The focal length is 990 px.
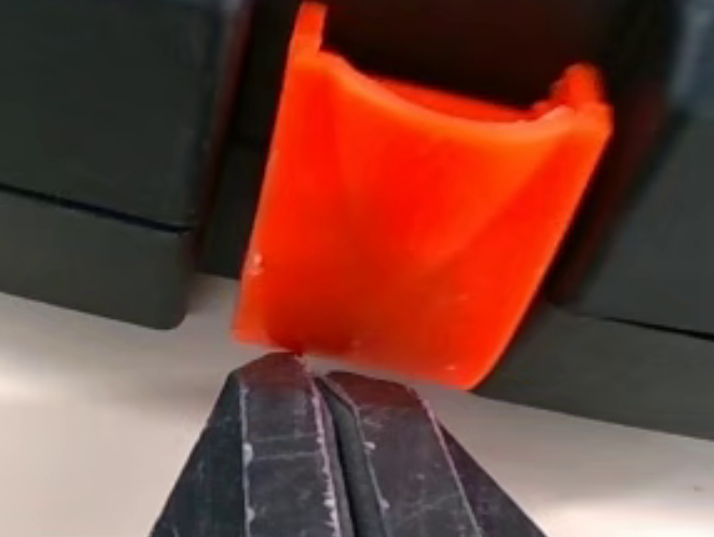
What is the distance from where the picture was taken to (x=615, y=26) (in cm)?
8.1

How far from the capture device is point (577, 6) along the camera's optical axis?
79 mm

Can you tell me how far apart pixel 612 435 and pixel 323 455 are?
0.058 m

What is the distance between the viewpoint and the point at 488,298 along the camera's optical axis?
0.090m

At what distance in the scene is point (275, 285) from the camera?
0.093m

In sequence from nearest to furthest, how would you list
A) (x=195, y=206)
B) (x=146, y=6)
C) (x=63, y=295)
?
1. (x=146, y=6)
2. (x=195, y=206)
3. (x=63, y=295)

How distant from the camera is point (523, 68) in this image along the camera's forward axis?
8.4cm

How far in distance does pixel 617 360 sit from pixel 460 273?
2.7 cm

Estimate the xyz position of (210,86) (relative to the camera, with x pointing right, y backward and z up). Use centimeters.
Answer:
(-1.2, -8.0, 1.5)

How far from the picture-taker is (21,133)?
0.288 feet

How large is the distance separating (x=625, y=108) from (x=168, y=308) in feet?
0.183

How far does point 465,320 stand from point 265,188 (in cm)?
2.2

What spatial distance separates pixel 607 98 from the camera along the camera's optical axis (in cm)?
8.4

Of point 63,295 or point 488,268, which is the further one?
point 63,295

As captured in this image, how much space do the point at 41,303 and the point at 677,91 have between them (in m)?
0.078

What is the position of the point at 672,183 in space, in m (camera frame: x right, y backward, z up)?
(0.025, -0.082, 0.007)

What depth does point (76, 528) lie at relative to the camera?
4.16 inches

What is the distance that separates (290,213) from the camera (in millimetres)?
86

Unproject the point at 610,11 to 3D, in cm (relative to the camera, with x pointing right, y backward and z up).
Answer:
(1.9, -7.9, 1.9)

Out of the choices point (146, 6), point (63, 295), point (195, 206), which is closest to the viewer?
point (146, 6)

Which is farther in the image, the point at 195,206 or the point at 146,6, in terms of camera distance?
the point at 195,206

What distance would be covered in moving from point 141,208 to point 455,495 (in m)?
0.043

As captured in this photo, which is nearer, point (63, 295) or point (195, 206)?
point (195, 206)
